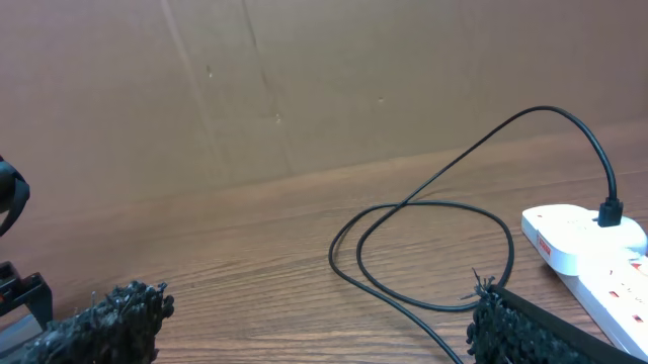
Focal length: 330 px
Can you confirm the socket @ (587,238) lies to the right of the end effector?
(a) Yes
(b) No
a
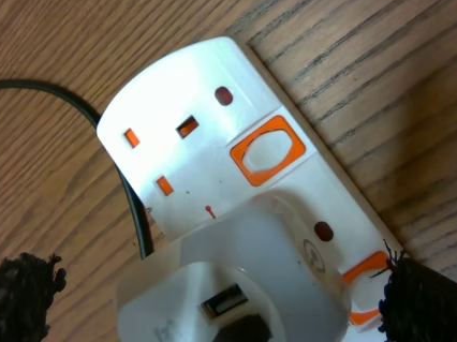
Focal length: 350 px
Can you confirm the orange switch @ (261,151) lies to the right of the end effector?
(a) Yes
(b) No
a
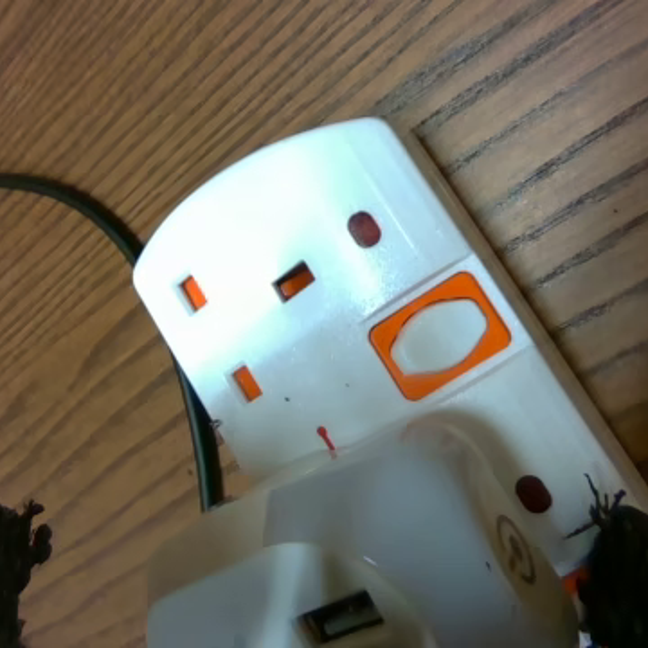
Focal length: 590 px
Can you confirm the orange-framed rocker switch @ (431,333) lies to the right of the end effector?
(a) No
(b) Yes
b
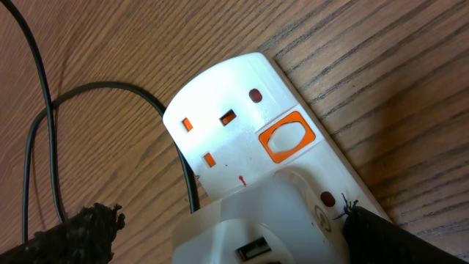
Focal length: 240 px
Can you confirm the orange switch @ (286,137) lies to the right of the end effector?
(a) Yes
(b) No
a
